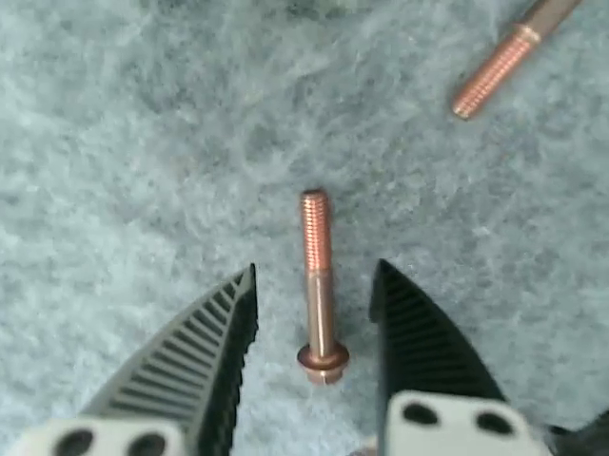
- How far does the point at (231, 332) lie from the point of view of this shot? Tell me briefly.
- 10.3 cm from the camera.
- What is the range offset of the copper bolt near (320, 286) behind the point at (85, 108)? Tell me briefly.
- Estimated 2.5 cm.
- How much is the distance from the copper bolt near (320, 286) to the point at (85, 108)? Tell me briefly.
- They're about 10.2 cm apart.
